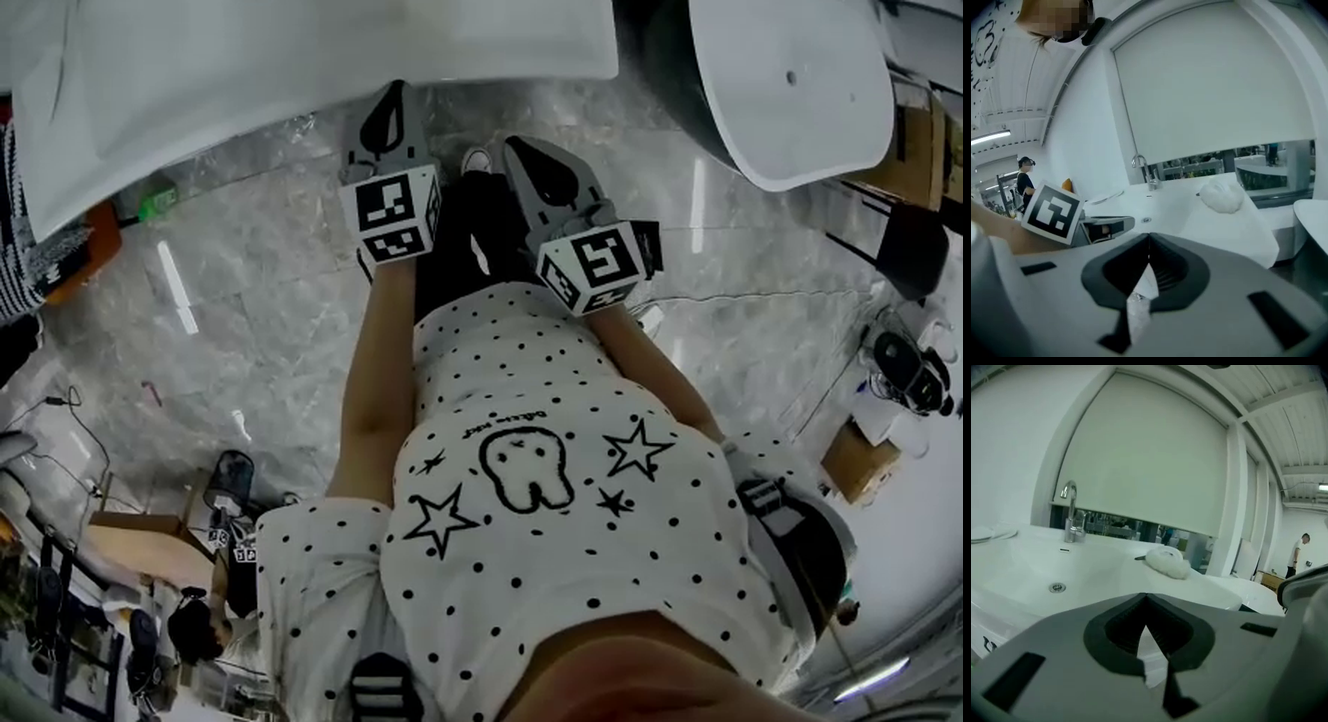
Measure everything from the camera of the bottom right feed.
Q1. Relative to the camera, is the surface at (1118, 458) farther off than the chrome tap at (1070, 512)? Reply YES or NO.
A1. YES

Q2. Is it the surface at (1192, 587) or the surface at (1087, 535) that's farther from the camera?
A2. The surface at (1087, 535) is deeper.

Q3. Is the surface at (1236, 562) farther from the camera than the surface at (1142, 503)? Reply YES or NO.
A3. YES

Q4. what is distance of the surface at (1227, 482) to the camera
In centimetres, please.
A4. 99.6 cm, roughly.

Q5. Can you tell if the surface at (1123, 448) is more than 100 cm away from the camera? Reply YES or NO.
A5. NO

